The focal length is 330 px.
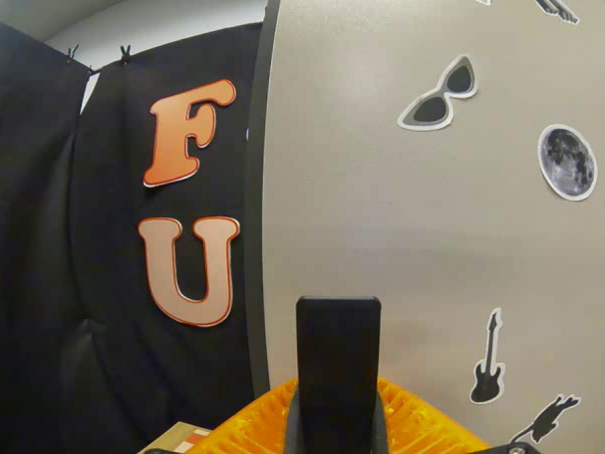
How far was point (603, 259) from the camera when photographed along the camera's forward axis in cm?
11.1

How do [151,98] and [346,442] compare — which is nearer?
[346,442]

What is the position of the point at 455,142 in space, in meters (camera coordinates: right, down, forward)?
(0.066, -0.044, 0.128)

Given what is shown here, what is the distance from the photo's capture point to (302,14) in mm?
149

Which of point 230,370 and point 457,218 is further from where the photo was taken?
point 230,370

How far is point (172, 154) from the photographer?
76.8 cm

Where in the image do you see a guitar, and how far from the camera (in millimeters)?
[486,368], 122 millimeters

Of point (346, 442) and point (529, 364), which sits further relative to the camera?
point (529, 364)

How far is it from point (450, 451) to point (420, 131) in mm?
141

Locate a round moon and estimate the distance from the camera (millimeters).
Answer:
[566, 163], 116 millimeters

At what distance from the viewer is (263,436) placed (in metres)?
0.09

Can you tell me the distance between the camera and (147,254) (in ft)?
2.50

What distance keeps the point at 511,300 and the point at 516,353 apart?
32 millimetres

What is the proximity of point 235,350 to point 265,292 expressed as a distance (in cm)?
62.6

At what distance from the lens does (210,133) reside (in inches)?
29.14

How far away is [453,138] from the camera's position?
129 millimetres

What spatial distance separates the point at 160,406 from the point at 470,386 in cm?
92.8

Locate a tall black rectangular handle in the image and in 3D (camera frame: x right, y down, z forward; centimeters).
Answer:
(338, 392), at (1.1, 6.7, 10.2)

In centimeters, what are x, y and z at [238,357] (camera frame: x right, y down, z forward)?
(-15.3, 33.8, 68.2)

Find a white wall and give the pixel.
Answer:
[190,1]

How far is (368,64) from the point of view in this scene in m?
0.14
